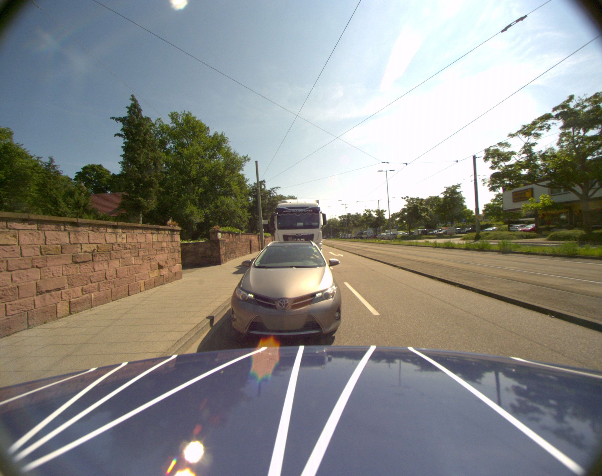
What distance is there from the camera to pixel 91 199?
2079 cm

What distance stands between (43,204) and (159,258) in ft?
106

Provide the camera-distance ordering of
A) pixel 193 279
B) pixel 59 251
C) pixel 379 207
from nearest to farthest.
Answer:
pixel 59 251
pixel 193 279
pixel 379 207

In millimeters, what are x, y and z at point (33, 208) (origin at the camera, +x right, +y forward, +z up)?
(-31859, 25074, 3806)

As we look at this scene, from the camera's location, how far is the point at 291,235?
10.6 meters

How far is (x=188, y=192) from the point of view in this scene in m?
25.1

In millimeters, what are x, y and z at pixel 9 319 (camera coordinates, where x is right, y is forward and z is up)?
(-4647, 3355, -1258)

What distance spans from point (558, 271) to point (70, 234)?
1390 cm

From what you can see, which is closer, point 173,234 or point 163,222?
point 173,234

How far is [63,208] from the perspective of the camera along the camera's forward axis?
60.9ft

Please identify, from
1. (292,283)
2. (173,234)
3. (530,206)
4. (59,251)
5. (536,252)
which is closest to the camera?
(292,283)

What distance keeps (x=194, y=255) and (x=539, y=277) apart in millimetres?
15372

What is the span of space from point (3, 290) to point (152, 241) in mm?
3413

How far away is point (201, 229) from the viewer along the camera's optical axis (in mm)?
43739

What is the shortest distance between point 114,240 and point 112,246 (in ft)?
0.55

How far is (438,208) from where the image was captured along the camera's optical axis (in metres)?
41.0

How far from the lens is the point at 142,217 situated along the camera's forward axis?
14161 mm

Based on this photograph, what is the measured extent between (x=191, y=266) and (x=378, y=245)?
22721mm

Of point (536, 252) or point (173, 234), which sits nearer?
point (173, 234)

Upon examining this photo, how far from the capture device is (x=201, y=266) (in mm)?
12510

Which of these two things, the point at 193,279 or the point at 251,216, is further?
the point at 251,216

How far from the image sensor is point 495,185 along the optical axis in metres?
21.2

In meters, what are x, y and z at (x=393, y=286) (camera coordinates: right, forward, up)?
(2.96, 6.86, -1.50)
